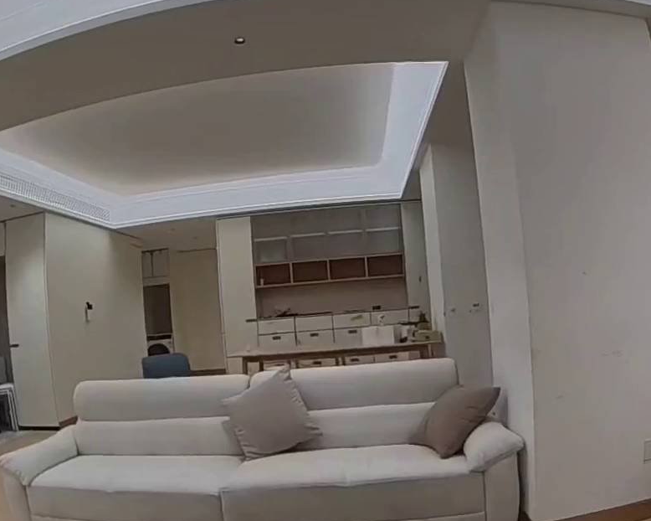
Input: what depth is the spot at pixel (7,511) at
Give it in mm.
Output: 2338
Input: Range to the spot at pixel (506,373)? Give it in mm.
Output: 2009
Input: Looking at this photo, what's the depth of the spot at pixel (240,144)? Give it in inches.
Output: 178.5
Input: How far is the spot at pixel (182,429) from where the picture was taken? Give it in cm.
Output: 252.1
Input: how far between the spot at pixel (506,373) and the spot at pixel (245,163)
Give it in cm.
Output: 387.8
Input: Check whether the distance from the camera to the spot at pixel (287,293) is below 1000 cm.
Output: yes
